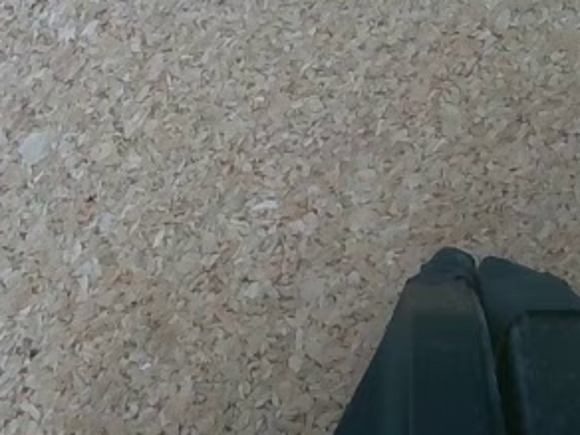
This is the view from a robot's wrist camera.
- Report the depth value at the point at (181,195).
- 120 millimeters
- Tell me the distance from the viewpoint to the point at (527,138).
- 113 millimeters
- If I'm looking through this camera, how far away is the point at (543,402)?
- 61 millimeters
